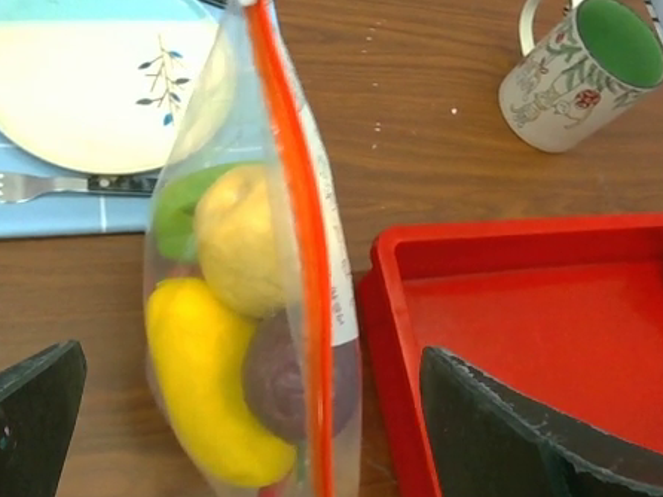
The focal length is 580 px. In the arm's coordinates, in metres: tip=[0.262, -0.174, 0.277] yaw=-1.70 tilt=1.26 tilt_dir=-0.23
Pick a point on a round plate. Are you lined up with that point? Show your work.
Round plate: pixel (79, 66)
Going straight down, the gripper lands at: (150, 450)
Offset right in the image ≈ -0.079 m
Offset up in the image ≈ 0.284 m
Image right, in the arm's axes = (cos(yaw), sin(yaw)) = (cos(-1.70), sin(-1.70)) = (-0.129, -0.992)
Image up, in the arm's axes = (-sin(yaw), cos(yaw)) = (0.992, -0.129)
Move = offset right × image right + offset up × image up = -0.079 × (-0.129, -0.992) + 0.284 × (0.992, -0.129) = (0.292, 0.042) m
Goal = tip + move = (0.262, -0.174) + (0.292, 0.042) = (0.554, -0.132) m
Distance to move = √(0.292² + 0.042²) = 0.295 m
Lined up (within 0.02 m)? 0.295 ≥ 0.02, so no
